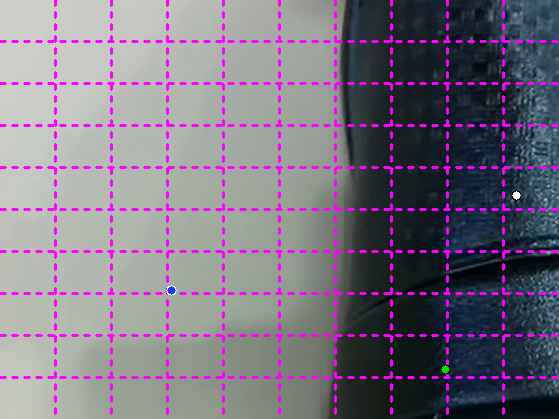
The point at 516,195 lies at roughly 11 cm from the camera.
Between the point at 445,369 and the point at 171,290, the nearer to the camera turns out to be the point at 445,369.
